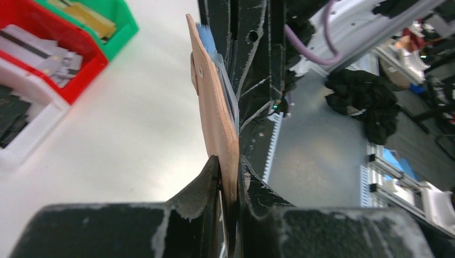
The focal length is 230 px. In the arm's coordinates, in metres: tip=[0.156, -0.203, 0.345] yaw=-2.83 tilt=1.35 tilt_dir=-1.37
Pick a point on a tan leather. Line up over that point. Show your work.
Tan leather: pixel (218, 129)
Where the gripper would land: (147, 211)
Gap right in the picture ≈ -0.020 m (measured parallel to the ground, though from here the point appears right of the landing spot)
Gap up in the picture ≈ 0.003 m
Picture right, in the arm's axes = (cos(yaw), sin(yaw)) = (cos(-2.83), sin(-2.83)) = (-0.952, -0.307)
Picture up, in the arm's axes = (-sin(yaw), cos(yaw)) = (0.307, -0.952)
Move = gap right × picture right + gap up × picture up = -0.020 × (-0.952, -0.307) + 0.003 × (0.307, -0.952) = (0.020, 0.003) m
New position = tip + move = (0.156, -0.203) + (0.020, 0.003) = (0.176, -0.200) m
Length of the move = √(0.020² + 0.003²) = 0.02022 m
Lined up to begin with (within 0.02 m)? 0.02022 ≥ 0.02, so no
